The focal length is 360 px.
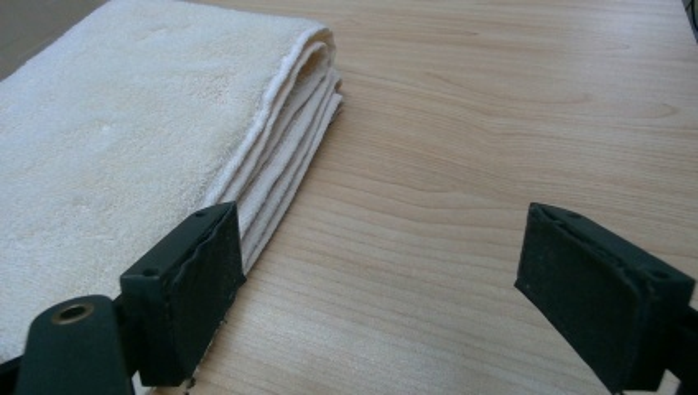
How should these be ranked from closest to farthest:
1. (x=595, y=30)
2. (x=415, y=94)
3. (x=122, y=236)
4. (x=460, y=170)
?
(x=122, y=236)
(x=460, y=170)
(x=415, y=94)
(x=595, y=30)

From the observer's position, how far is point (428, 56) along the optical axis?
24.9 cm

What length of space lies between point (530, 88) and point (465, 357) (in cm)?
16.9

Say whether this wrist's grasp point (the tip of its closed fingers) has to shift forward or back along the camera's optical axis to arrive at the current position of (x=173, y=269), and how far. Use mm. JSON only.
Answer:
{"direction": "back", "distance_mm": 46}

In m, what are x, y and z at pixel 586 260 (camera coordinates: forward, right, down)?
(0.071, 0.048, 0.013)

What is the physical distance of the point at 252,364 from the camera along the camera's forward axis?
0.444 feet

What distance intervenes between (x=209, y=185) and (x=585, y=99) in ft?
0.696

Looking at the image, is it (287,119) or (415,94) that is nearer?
(287,119)

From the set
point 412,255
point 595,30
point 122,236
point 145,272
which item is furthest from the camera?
point 595,30

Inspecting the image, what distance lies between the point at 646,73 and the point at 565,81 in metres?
0.049

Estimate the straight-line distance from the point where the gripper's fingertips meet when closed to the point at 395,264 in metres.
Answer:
0.049

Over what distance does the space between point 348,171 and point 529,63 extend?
0.148 meters

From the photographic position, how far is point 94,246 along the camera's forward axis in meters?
0.126

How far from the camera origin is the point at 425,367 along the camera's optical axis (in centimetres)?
12.9

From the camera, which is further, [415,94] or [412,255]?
[415,94]

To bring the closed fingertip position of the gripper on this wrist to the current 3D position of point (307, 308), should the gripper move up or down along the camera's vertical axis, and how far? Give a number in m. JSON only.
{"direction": "down", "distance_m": 0.037}

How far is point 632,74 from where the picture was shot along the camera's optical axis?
218 millimetres

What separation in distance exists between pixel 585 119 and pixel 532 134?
1.30 inches

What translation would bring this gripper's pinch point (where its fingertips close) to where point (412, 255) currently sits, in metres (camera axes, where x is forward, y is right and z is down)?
(0.045, 0.019, 0.017)

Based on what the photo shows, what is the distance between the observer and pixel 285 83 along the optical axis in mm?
170

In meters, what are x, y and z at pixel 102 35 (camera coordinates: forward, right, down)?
(0.203, -0.140, -0.094)

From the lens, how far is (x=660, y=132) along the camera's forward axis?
187mm

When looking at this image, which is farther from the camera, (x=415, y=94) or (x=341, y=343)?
(x=415, y=94)

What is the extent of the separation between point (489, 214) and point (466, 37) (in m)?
0.159

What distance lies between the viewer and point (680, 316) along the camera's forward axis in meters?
0.060

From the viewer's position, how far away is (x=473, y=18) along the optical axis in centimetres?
27.4

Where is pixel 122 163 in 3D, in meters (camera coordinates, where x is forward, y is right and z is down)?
(0.147, -0.093, -0.014)
